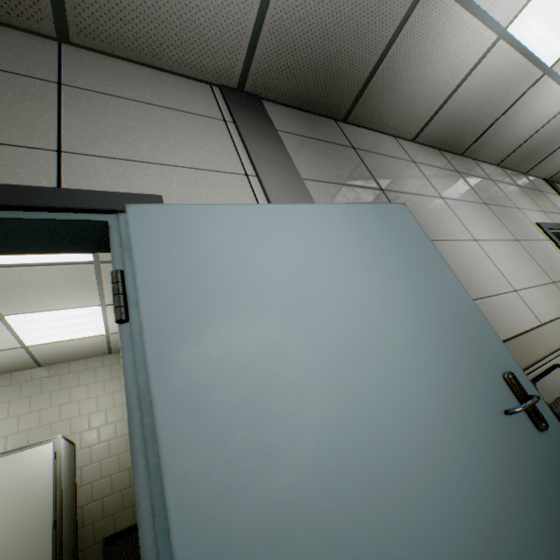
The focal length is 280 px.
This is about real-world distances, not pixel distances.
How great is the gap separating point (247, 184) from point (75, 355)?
16.3ft

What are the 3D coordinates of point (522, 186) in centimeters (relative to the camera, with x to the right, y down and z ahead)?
(354, -136, 408)

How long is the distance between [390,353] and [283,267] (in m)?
0.51

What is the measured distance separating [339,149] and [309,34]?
736mm

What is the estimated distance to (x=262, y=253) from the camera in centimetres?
108

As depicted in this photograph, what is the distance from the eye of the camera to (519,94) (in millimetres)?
2949

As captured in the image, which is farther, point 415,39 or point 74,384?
point 74,384

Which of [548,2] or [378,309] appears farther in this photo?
[548,2]

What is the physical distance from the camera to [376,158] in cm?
240

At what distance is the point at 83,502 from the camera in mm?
4086

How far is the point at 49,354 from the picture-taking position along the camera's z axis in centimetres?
442

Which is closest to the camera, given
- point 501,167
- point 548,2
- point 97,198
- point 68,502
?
point 97,198

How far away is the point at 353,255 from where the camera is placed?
124cm

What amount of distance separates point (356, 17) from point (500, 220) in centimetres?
230

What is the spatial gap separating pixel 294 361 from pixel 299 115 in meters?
2.07

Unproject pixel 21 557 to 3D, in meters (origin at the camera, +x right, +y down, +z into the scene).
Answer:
(-2.66, 2.86, 2.88)

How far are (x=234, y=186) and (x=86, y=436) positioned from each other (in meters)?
5.14

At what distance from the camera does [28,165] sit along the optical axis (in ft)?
3.36

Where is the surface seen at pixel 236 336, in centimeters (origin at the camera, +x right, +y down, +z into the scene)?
(-13, 18, 87)

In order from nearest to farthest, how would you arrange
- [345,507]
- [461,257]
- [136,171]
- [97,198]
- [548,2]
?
[345,507] < [97,198] < [136,171] < [461,257] < [548,2]

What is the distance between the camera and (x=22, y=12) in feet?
4.42

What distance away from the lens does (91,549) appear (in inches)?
153

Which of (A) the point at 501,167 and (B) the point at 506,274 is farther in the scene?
(A) the point at 501,167
